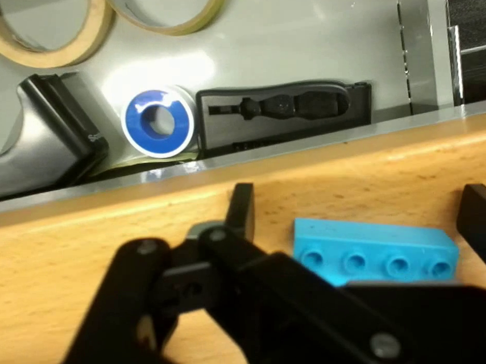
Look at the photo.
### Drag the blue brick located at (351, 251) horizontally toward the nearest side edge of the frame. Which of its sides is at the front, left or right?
right

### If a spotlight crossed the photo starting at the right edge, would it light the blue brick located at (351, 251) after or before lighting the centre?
before

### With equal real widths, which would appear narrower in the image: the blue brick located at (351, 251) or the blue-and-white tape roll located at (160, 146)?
the blue-and-white tape roll

